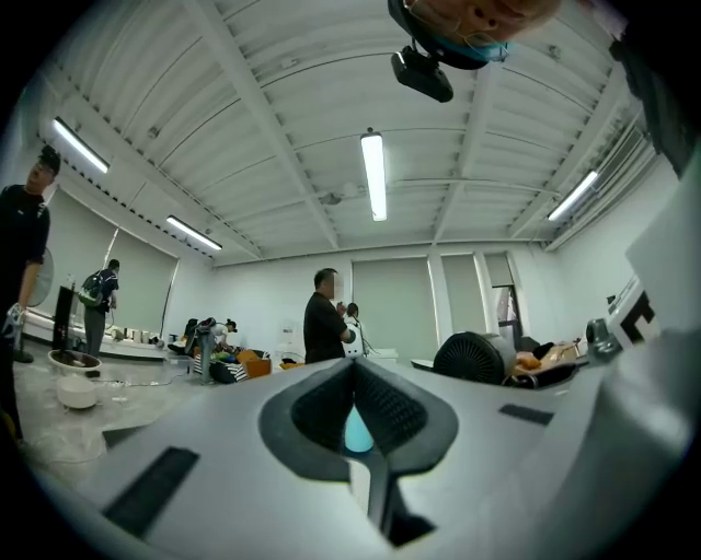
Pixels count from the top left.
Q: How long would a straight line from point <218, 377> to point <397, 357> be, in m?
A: ~3.05 meters
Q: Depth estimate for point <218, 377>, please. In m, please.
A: ~2.19 meters
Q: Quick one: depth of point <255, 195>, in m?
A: ~1.96 meters
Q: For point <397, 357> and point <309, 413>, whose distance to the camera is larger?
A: point <397, 357>
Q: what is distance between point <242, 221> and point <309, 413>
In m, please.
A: ~3.24 meters
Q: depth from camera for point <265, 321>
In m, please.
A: ~3.15 meters
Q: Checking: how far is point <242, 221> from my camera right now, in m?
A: ~2.49 meters
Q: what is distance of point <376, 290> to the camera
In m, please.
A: ~3.03 meters
